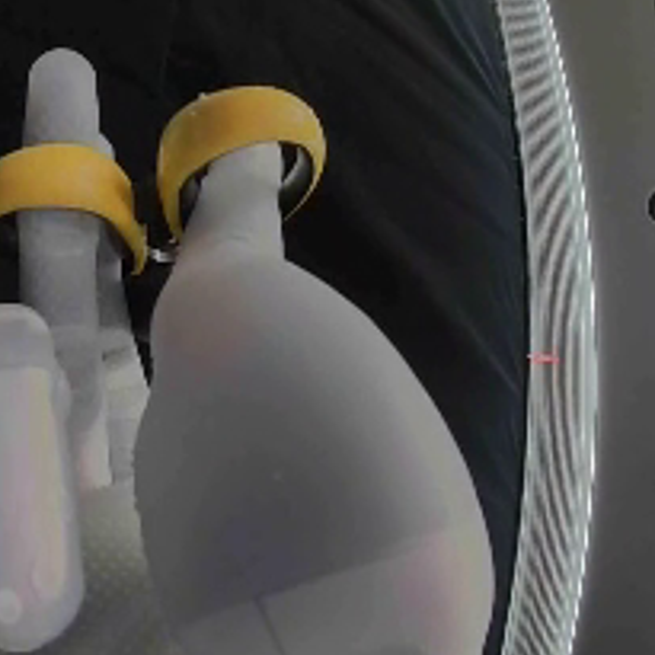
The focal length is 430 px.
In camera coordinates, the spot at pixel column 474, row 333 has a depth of 130.4 cm.
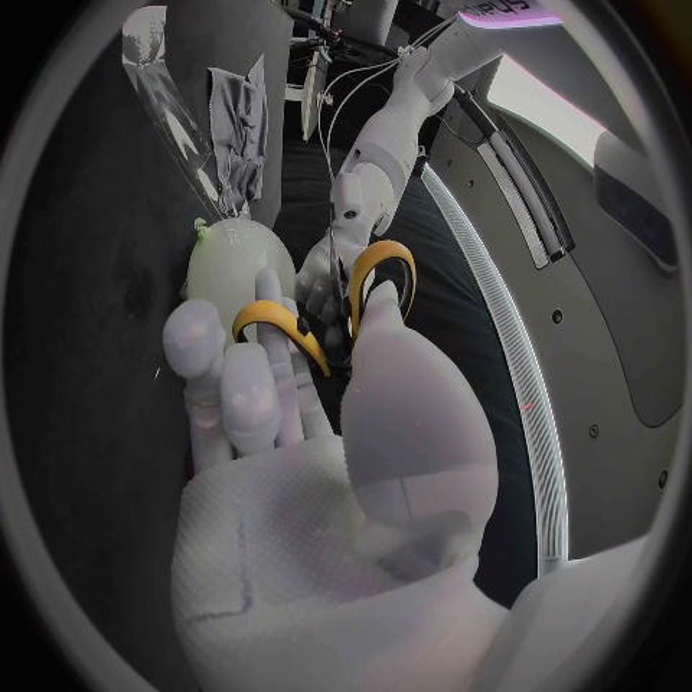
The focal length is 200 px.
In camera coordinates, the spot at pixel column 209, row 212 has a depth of 24.3 cm.
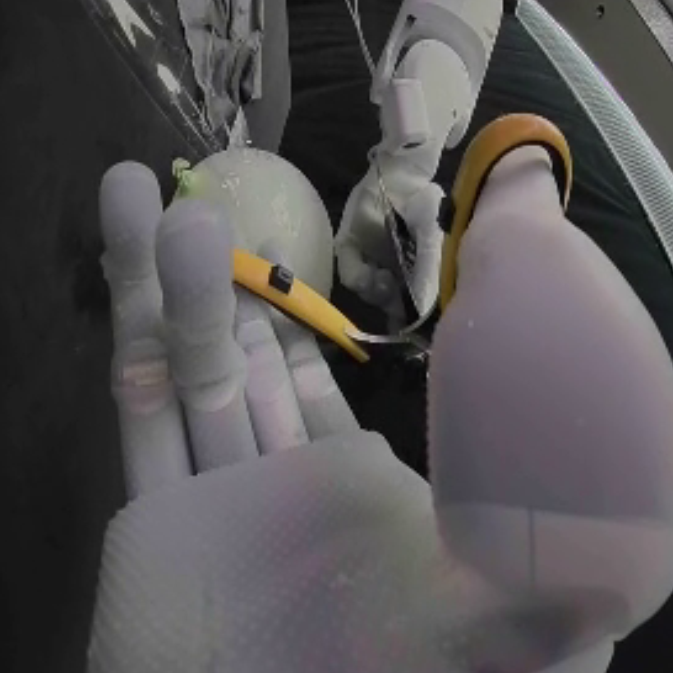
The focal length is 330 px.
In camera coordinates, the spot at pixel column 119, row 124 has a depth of 20.5 cm.
